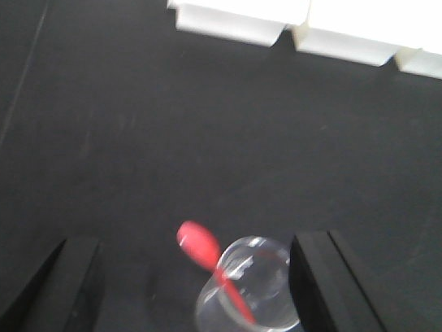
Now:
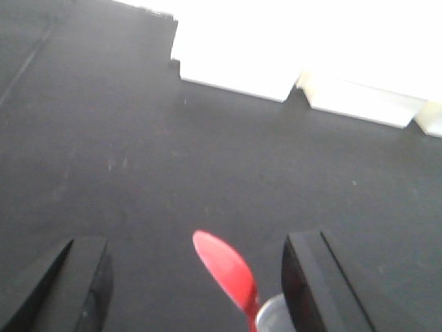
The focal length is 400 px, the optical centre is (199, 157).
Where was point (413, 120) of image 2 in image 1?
[392, 58]
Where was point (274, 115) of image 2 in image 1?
[261, 61]
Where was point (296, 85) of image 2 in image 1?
[284, 30]
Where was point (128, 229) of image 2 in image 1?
[139, 178]
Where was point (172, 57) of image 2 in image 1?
[168, 5]
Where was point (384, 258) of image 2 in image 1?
[335, 192]
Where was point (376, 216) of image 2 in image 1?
[336, 156]
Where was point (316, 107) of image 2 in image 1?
[301, 49]
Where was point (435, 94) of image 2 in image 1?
[409, 39]
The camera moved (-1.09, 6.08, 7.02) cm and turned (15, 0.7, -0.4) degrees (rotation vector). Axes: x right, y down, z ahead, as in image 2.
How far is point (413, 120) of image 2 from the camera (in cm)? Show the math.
Match in image 1: (392, 58)
Lens distortion: small
Without the rotation = (392, 58) rotated by (-15, -0.7, 0.4) degrees = (381, 166)
Disparity in y = 166 - 120 = 46 px
Pixels from centre = 166 - 157 = 9 px
Depth = (focal length * move down - pixels from centre * move ahead) / disparity = (400 * 6.08 - 9 * 7.02) / 46 = (2432 - 63.18) / 46 = 2368.82 / 46 = 51.5 cm
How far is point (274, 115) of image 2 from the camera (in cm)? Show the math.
Match in image 1: (261, 61)
Lens distortion: small
Without the rotation = (261, 61) rotated by (-15, -0.7, 0.4) degrees = (255, 168)
Disparity in y = 168 - 115 = 53 px
Pixels from centre = 168 - 157 = 11 px
Depth = (focal length * move down - pixels from centre * move ahead) / disparity = (400 * 6.08 - 11 * 7.02) / 53 = (2432 - 77.22) / 53 = 2354.78 / 53 = 44.4 cm
